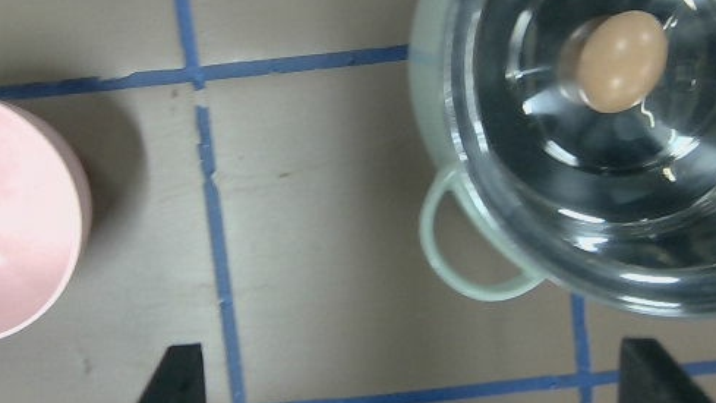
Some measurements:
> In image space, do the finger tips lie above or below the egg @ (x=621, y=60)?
Below
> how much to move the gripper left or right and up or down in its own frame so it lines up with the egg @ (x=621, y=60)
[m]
Right: 0.137 metres; up: 0.064 metres
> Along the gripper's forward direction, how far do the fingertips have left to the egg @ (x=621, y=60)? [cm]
22.5 centimetres
